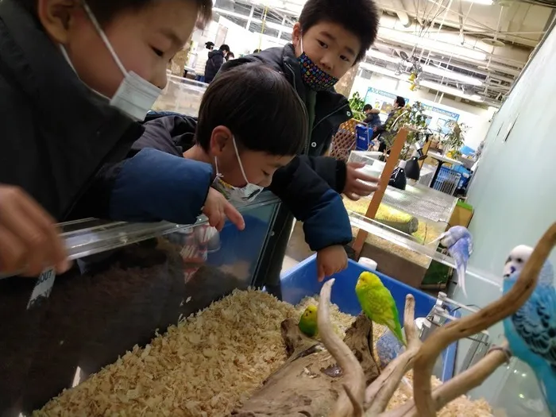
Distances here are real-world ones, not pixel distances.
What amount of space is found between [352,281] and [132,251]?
110 centimetres

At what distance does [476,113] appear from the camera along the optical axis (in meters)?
12.6

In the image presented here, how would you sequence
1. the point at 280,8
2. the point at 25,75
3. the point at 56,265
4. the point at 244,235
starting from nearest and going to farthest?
1. the point at 56,265
2. the point at 25,75
3. the point at 244,235
4. the point at 280,8

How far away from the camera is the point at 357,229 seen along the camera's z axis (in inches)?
91.4

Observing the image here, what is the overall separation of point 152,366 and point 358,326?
0.45 m

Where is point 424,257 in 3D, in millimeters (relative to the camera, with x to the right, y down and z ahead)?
(737, 248, 2164)

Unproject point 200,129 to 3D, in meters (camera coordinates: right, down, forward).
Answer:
(-0.17, -0.18, 0.96)

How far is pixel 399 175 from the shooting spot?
117 inches

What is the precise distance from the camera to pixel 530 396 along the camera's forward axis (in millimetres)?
648

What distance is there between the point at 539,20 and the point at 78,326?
639cm

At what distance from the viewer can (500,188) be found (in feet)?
7.02

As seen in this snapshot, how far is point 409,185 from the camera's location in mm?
3381

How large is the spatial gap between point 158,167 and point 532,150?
1406 mm

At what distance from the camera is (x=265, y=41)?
1004 centimetres

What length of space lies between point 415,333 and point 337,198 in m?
0.47

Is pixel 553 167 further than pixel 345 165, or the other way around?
pixel 345 165

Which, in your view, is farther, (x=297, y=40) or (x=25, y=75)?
(x=297, y=40)

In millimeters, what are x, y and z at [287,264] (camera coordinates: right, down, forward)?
(43, 239, 1851)

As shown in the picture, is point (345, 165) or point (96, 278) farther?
point (345, 165)

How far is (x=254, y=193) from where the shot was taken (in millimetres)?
991

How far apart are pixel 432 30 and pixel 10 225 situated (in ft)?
25.9

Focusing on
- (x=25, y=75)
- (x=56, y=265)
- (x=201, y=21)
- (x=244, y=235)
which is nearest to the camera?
(x=56, y=265)

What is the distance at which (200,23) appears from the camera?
2.04 ft
